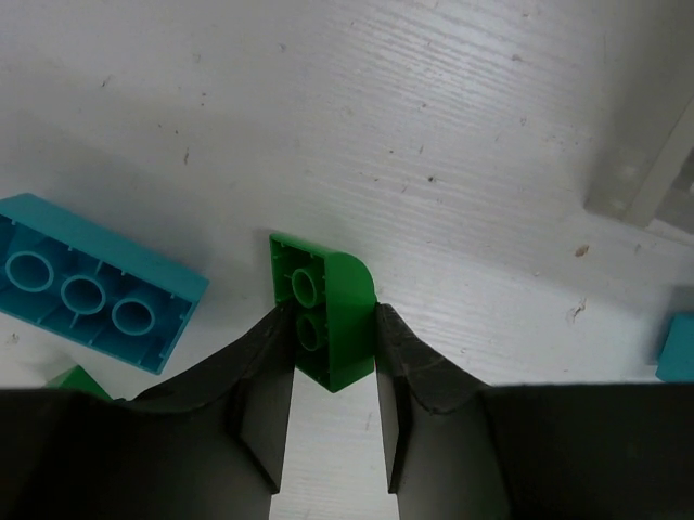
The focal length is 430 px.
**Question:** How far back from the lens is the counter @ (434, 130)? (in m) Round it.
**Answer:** Roughly 0.15 metres from the viewpoint.

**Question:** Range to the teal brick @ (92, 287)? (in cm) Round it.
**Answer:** It's roughly 14 centimetres from the lens.

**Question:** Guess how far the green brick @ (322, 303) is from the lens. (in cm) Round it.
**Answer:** Around 14 centimetres.

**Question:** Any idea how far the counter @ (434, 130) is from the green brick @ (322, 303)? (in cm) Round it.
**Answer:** It's about 7 centimetres.

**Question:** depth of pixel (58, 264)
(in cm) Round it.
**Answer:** The camera is 13 centimetres from pixel (58, 264).

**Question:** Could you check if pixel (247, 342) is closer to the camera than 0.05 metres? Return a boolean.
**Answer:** False

